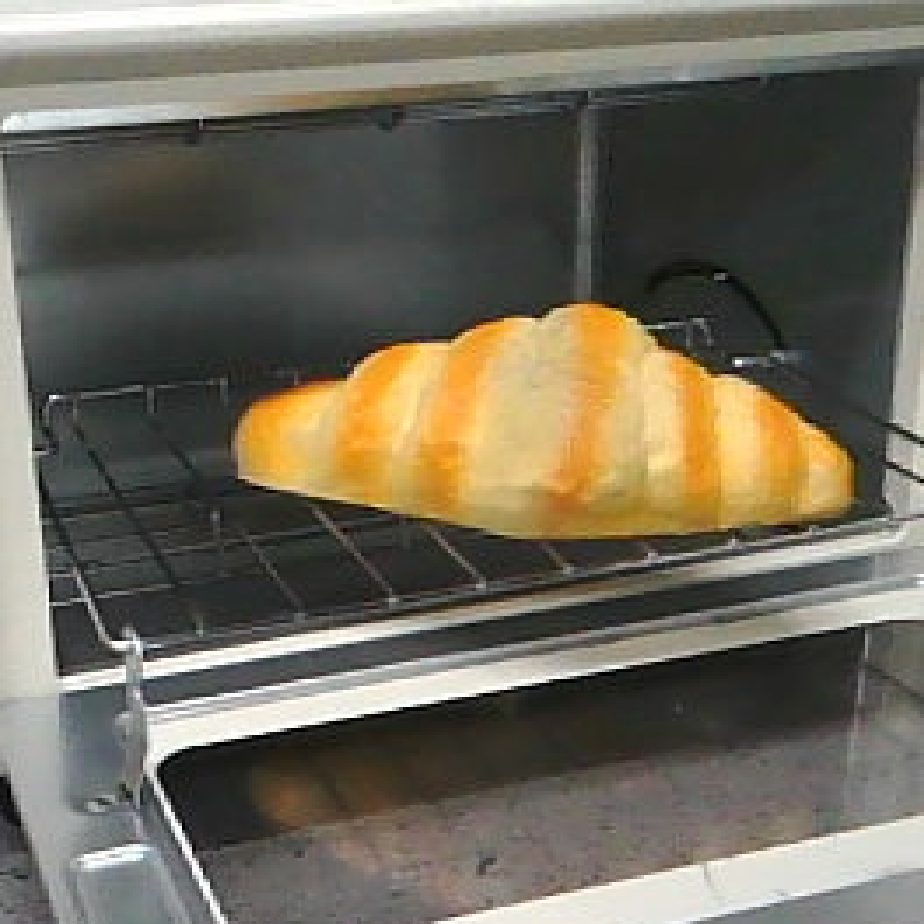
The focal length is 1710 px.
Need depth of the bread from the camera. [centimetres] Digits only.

41.0

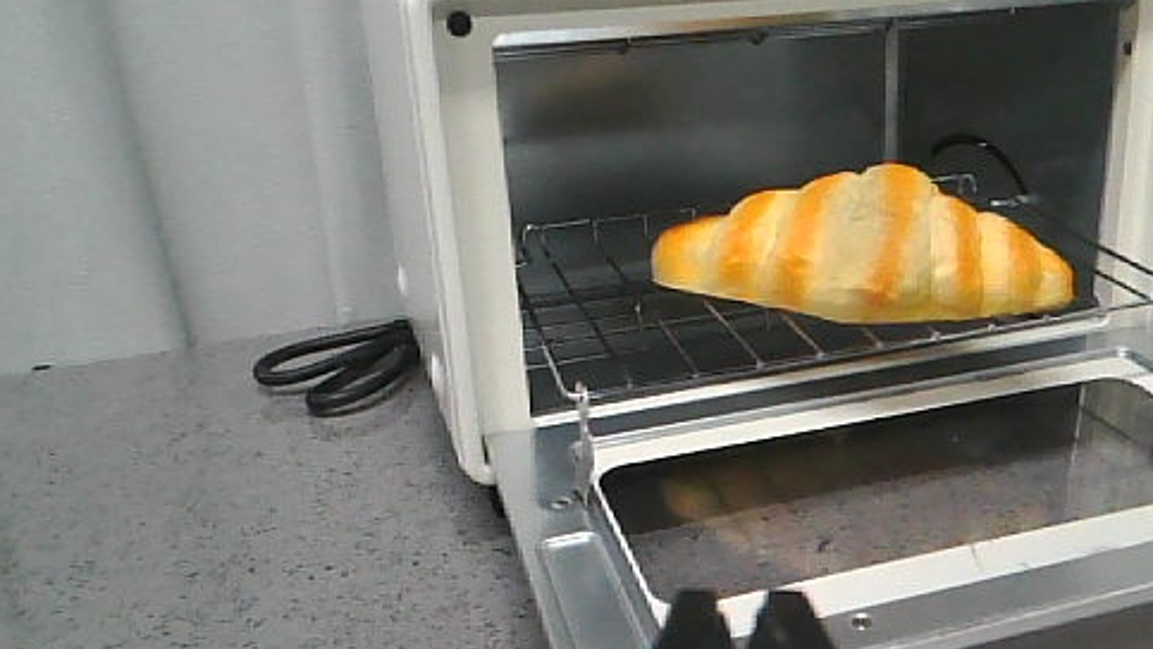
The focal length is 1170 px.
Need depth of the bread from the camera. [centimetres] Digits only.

41.1

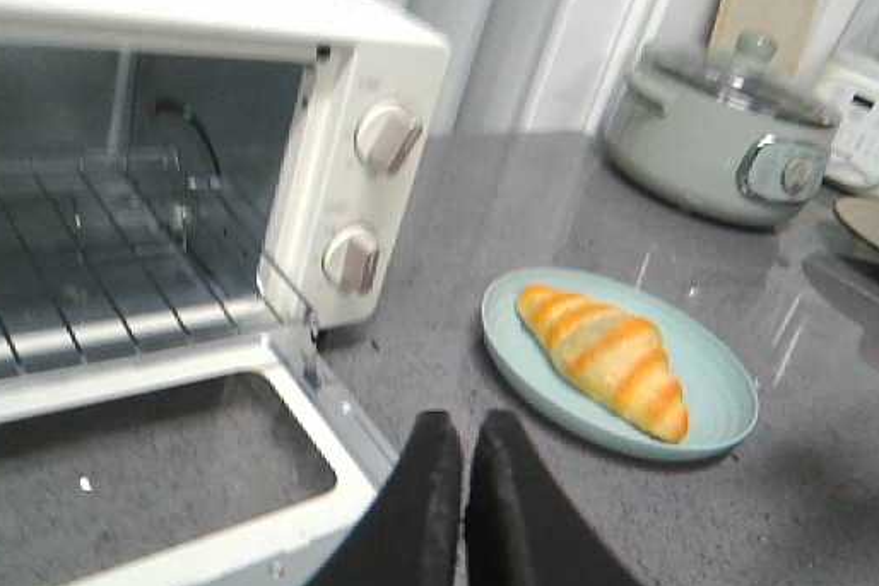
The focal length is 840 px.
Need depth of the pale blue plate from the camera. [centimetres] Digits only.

59.0

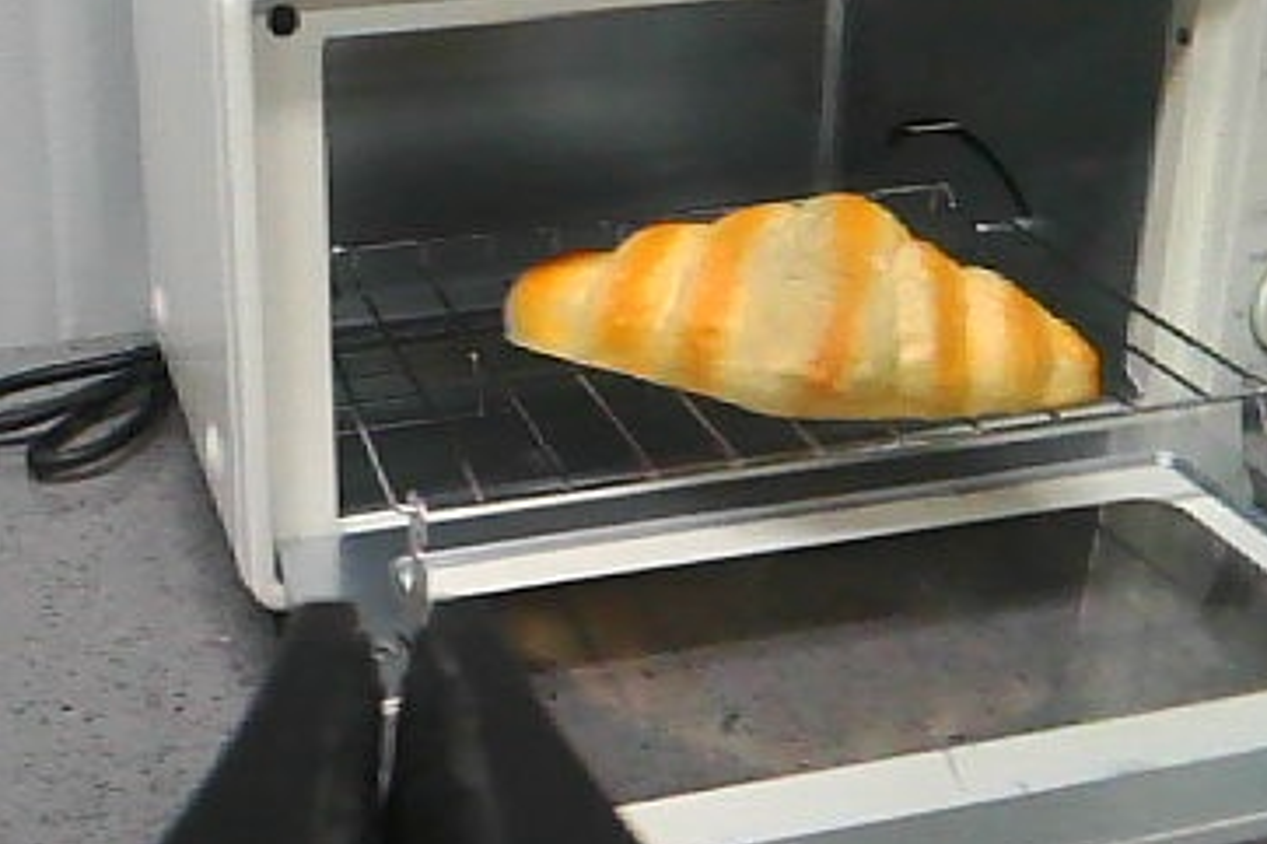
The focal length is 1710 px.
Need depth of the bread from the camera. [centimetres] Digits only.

44.4

